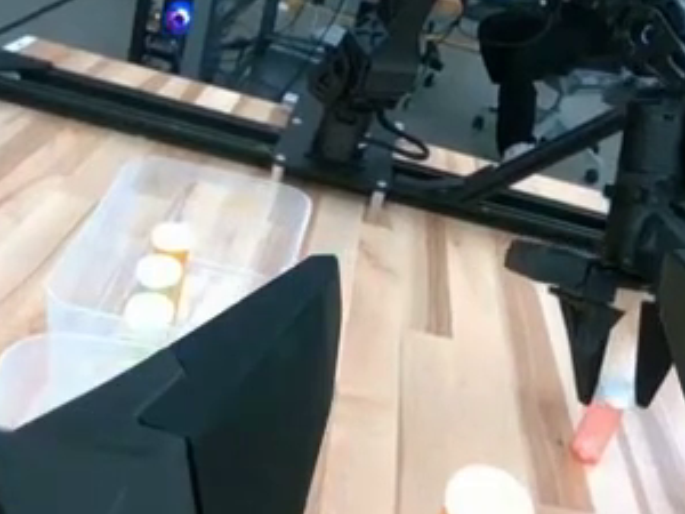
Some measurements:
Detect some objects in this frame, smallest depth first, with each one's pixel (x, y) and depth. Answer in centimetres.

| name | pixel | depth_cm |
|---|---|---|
| white bottle cap | [144, 311] | 42.7 |
| white bottle cap | [154, 270] | 46.9 |
| white bottle cap | [167, 236] | 50.5 |
| clear plastic container | [250, 229] | 66.7 |

